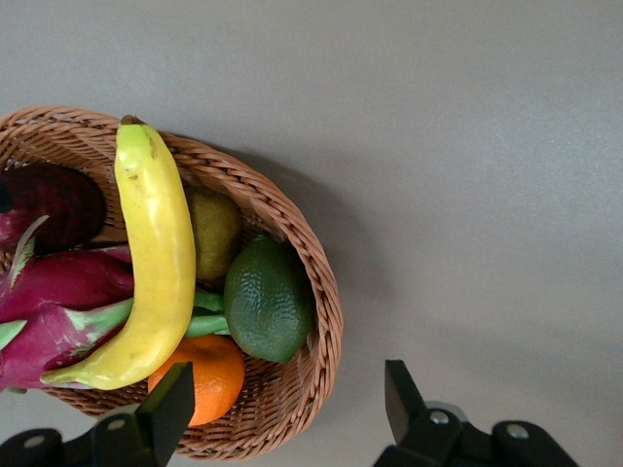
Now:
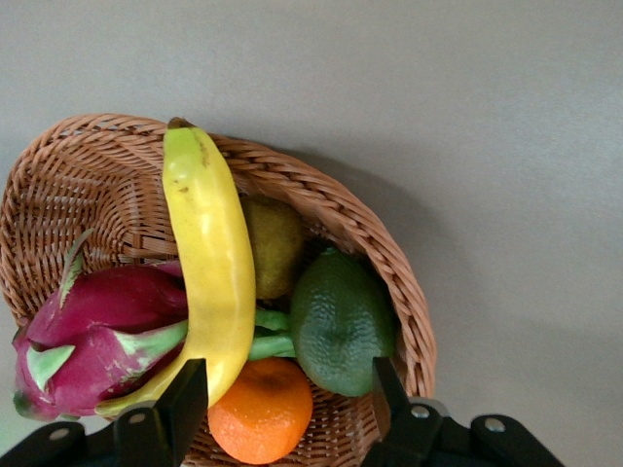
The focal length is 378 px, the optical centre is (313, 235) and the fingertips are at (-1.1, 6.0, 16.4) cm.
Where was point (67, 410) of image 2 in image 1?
[15, 382]
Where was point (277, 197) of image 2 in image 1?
[218, 189]
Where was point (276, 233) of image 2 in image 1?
[214, 220]
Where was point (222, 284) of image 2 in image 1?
[165, 260]
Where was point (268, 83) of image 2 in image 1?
[215, 89]
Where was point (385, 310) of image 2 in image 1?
[303, 287]
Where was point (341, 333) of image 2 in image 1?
[264, 305]
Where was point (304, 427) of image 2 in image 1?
[235, 394]
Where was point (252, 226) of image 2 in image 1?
[194, 212]
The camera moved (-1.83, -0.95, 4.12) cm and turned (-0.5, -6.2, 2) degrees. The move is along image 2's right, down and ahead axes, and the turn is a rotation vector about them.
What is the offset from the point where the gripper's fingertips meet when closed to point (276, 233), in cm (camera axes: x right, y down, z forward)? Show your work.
Same point in image 1: (214, 220)
Lens distortion: small
With the camera's turn undone = (214, 220) rotated by (0.5, 6.2, -2) degrees = (256, 220)
Shift in x = 256 - 276 = -20 px
Pixels from centre = 256 - 313 = -57 px
Depth = (focal length * move right - pixels from centre * move ahead) / shift = (378 * (-1.83) - (-57) * 4.12) / (-20) = (-691.74 - (-234.84)) / (-20) = -456.9 / (-20) = 22.8 cm
Right of the camera = (x - centre x) * depth / focal length = (276 - 313) * 22.8 / 378 = -2.2 cm
Down from the camera = (y - centre y) * depth / focal length = (233 - 235) * 22.8 / 378 = -0.1 cm
From the fingertips = (right, down, depth) - fingertips = (-2.2, -0.1, 22.8) - (-1.1, 6.0, 16.4) = (-1.1, -6.1, 6.4) cm
Between the fingers? no
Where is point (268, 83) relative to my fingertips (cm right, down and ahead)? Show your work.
Same point in image 1: (215, 89)
Lens distortion: small
With the camera's turn undone = (215, 89) rotated by (0.5, 6.2, -2) degrees = (252, 91)
Shift in x = 252 - 268 = -16 px
Pixels from centre = 252 - 313 = -61 px
Depth = (focal length * move right - pixels from centre * move ahead) / shift = (378 * (-1.83) - (-61) * 4.12) / (-16) = (-691.74 - (-251.32)) / (-16) = -440.42 / (-16) = 27.5 cm
Right of the camera: about -3.4 cm
Down from the camera: about -11.2 cm
From the fingertips = (right, down, depth) - fingertips = (-3.4, -11.2, 27.5) - (-1.1, 6.0, 16.4) = (-2.3, -17.2, 11.1) cm
Between the fingers? no
